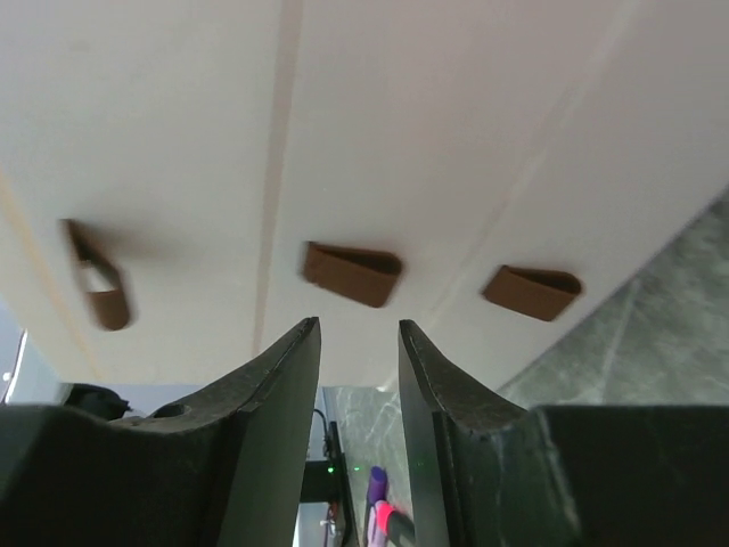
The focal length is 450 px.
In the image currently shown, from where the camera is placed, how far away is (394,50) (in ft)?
0.36

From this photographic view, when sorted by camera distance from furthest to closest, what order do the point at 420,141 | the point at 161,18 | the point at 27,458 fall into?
1. the point at 420,141
2. the point at 161,18
3. the point at 27,458

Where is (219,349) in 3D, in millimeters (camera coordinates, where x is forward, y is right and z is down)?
(218, -75, 38)

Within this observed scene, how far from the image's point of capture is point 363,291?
0.17 m

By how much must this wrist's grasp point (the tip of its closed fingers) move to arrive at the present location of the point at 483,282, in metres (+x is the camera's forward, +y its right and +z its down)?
(0.038, 0.051, -0.014)

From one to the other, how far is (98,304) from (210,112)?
69 mm

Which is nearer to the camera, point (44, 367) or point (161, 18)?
point (161, 18)

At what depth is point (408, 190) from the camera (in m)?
0.14

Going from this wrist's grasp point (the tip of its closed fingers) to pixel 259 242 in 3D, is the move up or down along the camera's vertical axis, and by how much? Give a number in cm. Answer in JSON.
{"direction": "up", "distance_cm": 2.9}

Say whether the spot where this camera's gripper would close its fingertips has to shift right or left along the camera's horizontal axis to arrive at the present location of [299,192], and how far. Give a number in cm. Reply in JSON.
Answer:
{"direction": "left", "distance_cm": 1.8}

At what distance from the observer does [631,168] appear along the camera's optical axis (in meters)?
0.14

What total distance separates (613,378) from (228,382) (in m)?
0.17

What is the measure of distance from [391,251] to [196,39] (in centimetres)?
9.3

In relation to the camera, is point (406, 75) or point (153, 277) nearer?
point (406, 75)

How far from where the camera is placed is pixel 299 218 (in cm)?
15.1

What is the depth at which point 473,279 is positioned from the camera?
0.18 meters

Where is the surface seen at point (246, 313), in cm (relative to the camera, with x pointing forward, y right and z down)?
(19.4, -5.5, 1.9)

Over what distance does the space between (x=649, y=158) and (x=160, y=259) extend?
17.0 cm

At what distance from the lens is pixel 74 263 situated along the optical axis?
15.5 centimetres

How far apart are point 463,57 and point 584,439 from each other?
0.341 ft

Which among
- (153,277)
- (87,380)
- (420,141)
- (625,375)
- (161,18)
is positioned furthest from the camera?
(87,380)

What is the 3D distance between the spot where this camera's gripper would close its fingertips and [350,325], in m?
0.06

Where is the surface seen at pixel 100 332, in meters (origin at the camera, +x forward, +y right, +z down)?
(0.197, -0.121, 0.027)

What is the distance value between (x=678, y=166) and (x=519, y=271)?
6.4 cm

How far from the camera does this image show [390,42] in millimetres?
107

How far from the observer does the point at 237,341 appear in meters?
0.21
